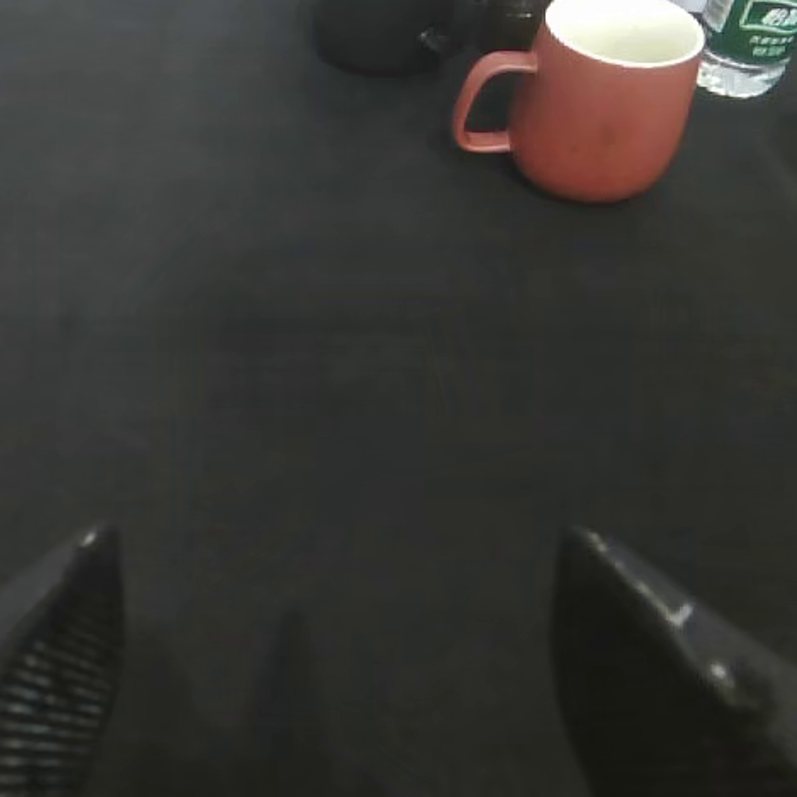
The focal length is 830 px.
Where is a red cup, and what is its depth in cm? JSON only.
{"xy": [605, 92], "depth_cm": 41.9}
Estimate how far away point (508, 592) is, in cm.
30.6
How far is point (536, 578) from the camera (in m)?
0.310
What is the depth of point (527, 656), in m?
0.291
